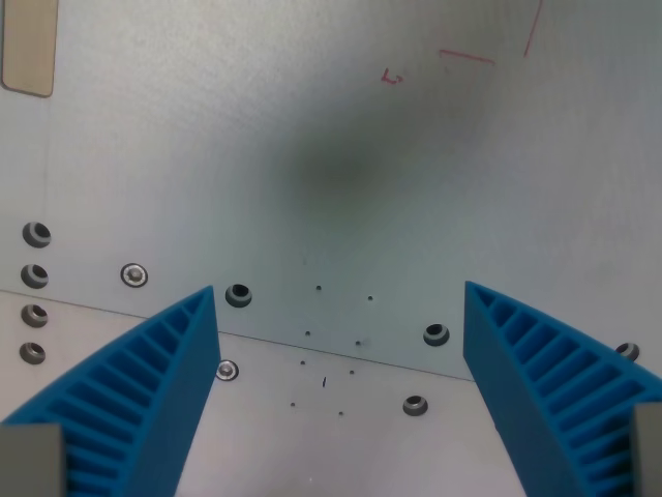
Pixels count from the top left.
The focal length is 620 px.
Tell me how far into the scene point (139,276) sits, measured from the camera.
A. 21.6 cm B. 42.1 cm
B
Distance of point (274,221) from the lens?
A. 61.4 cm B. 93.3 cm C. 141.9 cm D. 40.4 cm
D
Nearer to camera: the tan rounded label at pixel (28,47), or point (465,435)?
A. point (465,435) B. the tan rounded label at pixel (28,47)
B
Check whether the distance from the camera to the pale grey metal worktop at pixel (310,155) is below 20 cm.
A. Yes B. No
B
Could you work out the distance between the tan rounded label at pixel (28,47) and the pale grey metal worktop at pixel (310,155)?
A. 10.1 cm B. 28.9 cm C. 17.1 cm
C
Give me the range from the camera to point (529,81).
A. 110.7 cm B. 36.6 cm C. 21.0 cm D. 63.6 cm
B
